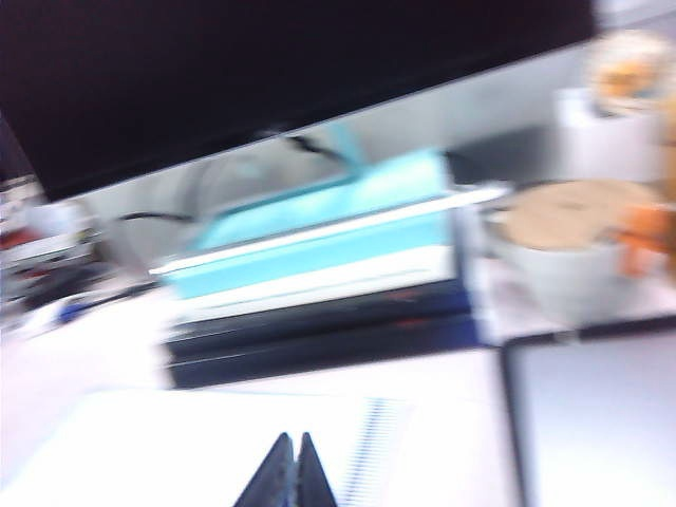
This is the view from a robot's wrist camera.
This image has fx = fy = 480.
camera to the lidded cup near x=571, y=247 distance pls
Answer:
32.7 centimeters
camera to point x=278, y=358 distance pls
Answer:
41.7 centimeters
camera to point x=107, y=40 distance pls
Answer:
40.9 centimeters
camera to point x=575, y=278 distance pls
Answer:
33.7 centimeters
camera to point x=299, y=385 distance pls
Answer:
40.2 centimeters
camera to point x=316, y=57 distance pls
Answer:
39.8 centimeters
